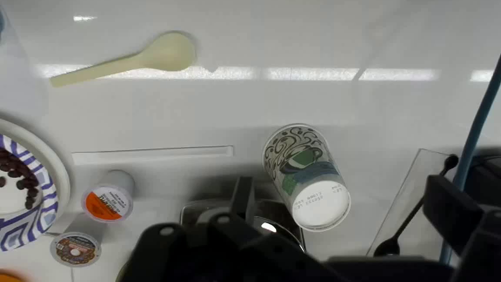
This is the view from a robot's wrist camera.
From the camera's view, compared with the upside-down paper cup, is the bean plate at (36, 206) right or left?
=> left
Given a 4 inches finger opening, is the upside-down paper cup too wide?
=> no
